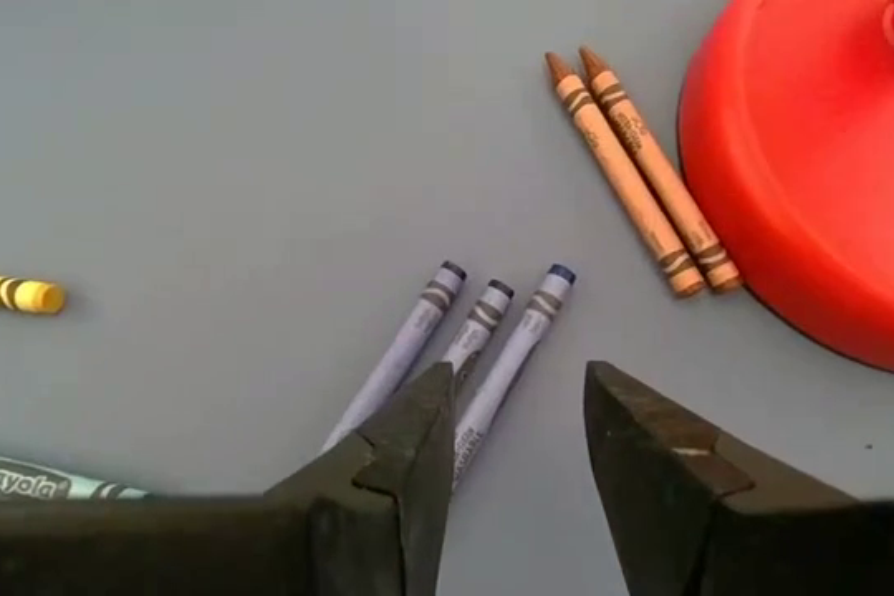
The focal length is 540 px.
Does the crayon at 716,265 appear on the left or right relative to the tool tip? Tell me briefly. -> Right, I think.
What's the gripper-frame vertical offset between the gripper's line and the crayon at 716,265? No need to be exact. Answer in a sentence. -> You need 0.01 metres up.
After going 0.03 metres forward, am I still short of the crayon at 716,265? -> Yep.
